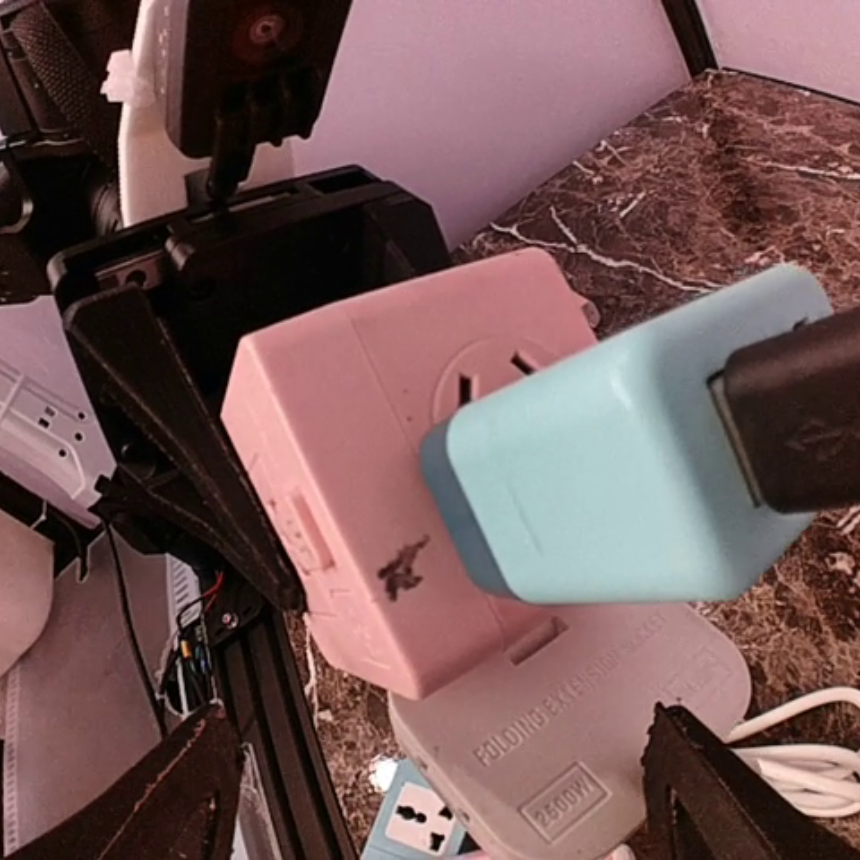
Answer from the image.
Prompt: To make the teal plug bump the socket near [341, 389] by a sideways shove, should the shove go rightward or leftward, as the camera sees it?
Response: Leftward

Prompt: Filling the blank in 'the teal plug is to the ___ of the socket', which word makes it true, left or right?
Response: Right

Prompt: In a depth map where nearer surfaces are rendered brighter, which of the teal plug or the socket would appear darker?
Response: The socket

